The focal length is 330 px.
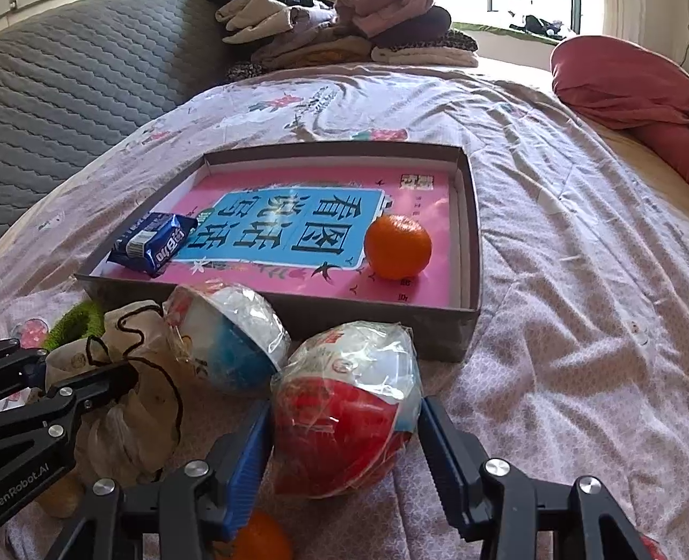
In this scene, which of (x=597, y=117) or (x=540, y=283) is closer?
(x=540, y=283)

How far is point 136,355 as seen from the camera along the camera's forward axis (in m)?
0.133

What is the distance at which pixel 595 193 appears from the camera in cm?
27.6

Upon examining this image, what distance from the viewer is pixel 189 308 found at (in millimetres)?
131

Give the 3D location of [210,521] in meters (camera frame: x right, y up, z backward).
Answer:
(-0.031, -0.054, -0.056)

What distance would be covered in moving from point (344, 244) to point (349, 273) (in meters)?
0.033

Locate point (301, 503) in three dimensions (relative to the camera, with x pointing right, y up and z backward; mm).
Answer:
(-18, -91, -112)

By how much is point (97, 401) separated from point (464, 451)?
0.156 m

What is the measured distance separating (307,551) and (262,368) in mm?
79

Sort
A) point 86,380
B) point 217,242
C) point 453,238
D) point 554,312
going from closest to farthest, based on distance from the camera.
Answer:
point 86,380 → point 554,312 → point 453,238 → point 217,242

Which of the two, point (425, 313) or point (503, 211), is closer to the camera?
point (425, 313)

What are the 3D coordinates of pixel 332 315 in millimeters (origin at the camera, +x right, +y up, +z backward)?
(-6, -17, -157)

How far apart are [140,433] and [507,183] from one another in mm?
352

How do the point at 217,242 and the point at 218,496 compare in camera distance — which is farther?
the point at 217,242

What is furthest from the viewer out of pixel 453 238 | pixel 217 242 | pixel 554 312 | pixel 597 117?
pixel 597 117

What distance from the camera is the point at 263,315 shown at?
0.440 ft

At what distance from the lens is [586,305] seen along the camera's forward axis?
169 mm

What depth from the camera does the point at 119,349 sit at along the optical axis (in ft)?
0.438

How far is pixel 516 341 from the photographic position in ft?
0.513

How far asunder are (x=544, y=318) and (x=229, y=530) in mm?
185

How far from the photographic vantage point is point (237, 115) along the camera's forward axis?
0.556 meters

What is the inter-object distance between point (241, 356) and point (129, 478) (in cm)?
8.7

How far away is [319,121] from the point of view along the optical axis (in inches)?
18.09
